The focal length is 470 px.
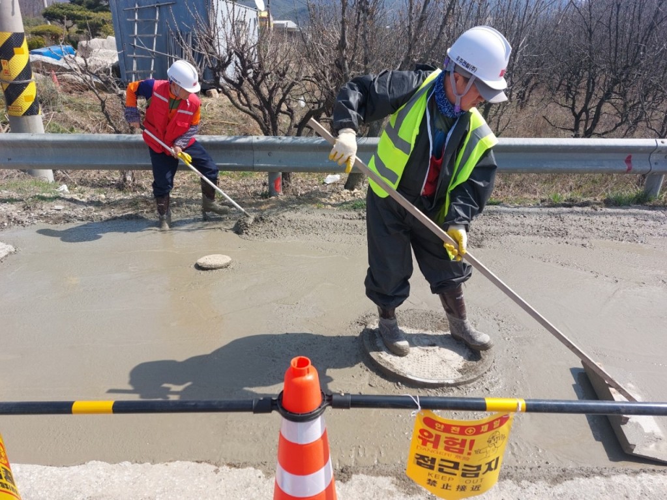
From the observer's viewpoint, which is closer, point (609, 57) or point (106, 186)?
point (106, 186)

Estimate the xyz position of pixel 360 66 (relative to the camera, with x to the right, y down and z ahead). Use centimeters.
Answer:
(31, -210, 538)

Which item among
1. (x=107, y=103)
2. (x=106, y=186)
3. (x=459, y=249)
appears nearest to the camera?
(x=459, y=249)

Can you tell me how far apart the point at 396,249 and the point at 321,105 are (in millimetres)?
3921

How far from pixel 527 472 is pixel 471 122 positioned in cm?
169

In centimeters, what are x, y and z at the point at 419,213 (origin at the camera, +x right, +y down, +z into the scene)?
(43, -18, 236)

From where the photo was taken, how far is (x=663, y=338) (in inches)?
121

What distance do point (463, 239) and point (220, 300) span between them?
185 cm

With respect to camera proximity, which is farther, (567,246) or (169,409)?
(567,246)

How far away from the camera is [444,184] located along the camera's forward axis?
8.30 ft

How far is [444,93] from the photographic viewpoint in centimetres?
239

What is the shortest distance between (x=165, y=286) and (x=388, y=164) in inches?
81.8

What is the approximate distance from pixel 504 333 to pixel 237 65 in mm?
4455

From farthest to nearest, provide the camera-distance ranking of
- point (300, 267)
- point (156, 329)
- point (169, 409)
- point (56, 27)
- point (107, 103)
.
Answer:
point (56, 27), point (107, 103), point (300, 267), point (156, 329), point (169, 409)

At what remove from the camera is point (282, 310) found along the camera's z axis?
131 inches

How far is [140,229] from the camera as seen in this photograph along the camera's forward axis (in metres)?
4.68

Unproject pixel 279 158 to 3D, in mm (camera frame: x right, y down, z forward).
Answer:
(-581, -986, 5040)

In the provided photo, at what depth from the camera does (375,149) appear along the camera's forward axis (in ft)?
16.2

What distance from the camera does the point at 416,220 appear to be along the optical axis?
103 inches

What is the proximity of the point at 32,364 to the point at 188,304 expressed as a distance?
3.30 ft

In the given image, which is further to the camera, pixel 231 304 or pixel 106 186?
pixel 106 186

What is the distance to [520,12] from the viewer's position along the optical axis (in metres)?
7.89

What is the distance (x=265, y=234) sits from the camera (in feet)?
14.9
